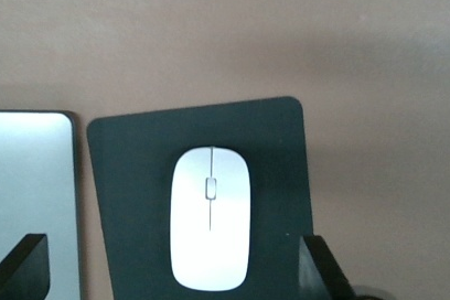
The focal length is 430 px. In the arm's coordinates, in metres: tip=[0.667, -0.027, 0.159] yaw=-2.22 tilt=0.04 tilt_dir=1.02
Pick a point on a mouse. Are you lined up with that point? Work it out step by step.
Mouse: pixel (211, 190)
Where the gripper would land: (196, 163)
Gap right in the picture ~ 0.010 m
Gap up in the picture ~ -0.019 m
Picture right, in the arm's axes = (cos(yaw), sin(yaw)) = (cos(-2.22), sin(-2.22)) = (-0.605, -0.797)
Picture up, in the arm's axes = (-sin(yaw), cos(yaw)) = (0.797, -0.605)
Move = gap right * picture right + gap up * picture up = 0.010 * (-0.605, -0.797) + (-0.019) * (0.797, -0.605) = (-0.021, 0.004) m
New position = tip + move = (0.667, -0.027) + (-0.021, 0.004) = (0.646, -0.023) m
Distance to move = sqrt((-0.021)**2 + 0.004**2) = 0.021 m
Lined up (within 0.02 m)? 0.021 >= 0.02, so no
